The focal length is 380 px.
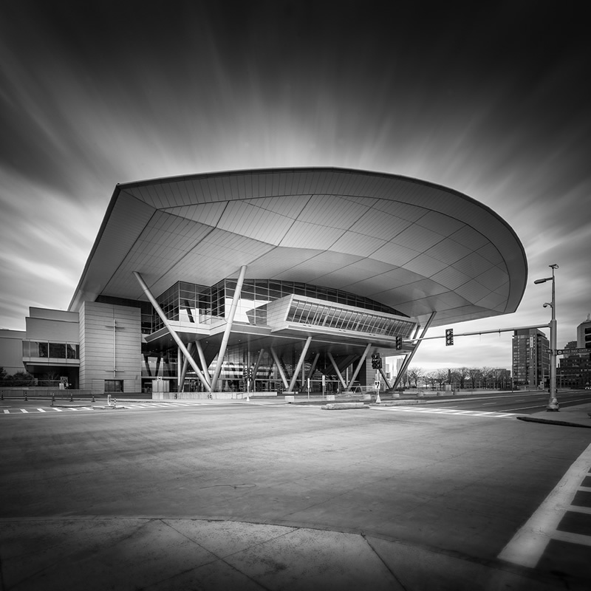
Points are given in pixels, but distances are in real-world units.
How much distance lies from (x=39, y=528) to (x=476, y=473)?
21.8 ft

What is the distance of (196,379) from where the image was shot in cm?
7000

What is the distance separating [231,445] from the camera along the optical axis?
10125 millimetres

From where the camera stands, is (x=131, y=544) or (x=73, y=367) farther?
(x=73, y=367)

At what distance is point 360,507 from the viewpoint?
4863 millimetres

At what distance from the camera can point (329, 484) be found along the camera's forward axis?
601 centimetres

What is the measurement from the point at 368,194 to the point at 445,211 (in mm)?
8005

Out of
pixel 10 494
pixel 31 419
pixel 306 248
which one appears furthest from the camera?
pixel 306 248

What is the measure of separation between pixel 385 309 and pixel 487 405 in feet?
112

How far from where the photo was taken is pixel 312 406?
96.6 feet

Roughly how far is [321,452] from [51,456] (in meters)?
6.32

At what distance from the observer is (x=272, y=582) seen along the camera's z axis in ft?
9.91

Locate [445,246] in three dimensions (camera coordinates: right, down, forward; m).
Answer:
(15.84, -5.20, 40.19)

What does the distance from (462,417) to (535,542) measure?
624 inches

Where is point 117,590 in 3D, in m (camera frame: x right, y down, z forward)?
(-1.37, 2.27, 2.92)

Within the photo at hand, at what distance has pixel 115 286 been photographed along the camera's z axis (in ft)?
172

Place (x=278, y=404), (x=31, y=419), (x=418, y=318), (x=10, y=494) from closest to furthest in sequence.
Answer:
(x=10, y=494)
(x=31, y=419)
(x=278, y=404)
(x=418, y=318)

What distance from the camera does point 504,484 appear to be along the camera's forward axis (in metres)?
6.06

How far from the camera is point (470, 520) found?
4.43 meters

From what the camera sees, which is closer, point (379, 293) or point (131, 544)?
point (131, 544)

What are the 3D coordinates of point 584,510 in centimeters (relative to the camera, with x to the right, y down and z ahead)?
(370, 275, 485)

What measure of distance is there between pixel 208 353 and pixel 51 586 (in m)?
57.5

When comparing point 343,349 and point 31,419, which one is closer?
point 31,419
